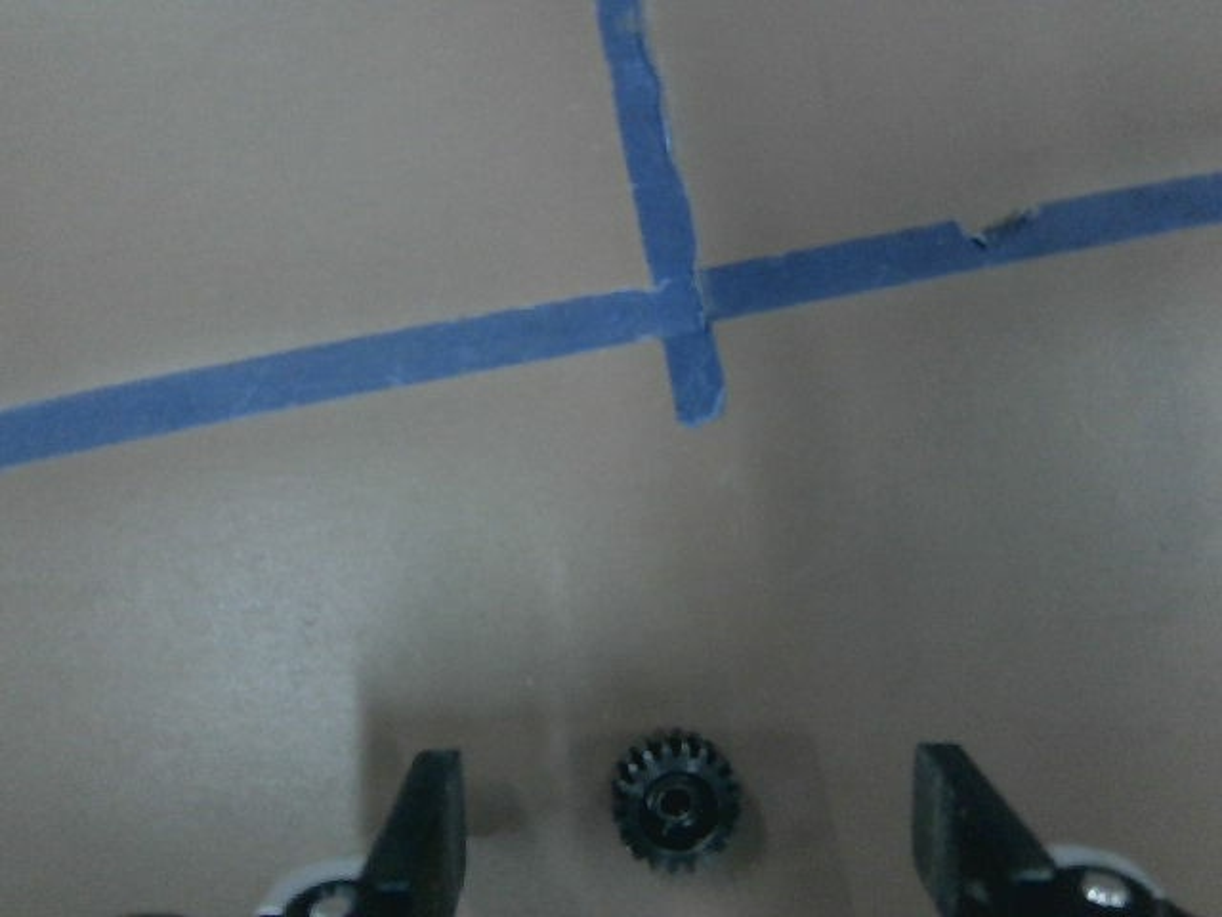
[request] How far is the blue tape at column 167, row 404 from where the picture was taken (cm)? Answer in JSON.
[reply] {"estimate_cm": 15}
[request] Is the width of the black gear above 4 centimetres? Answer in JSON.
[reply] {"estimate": false}
